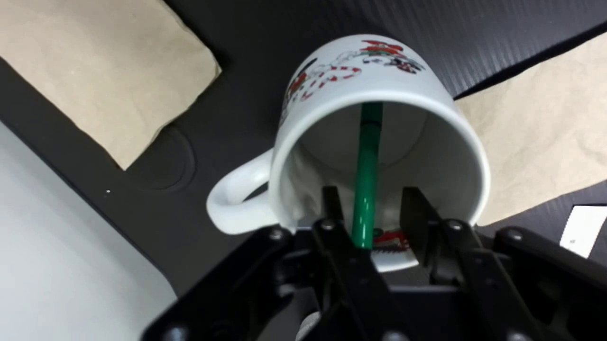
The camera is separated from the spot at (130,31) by 0.210 m.
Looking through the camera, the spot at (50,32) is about 0.212 m away.
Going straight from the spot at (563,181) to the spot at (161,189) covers 0.307 m.
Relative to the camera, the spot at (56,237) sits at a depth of 0.336 m.
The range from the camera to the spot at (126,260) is 0.372 m.
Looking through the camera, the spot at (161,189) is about 0.277 m away.
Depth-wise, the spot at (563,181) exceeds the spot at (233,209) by 0.082 m.
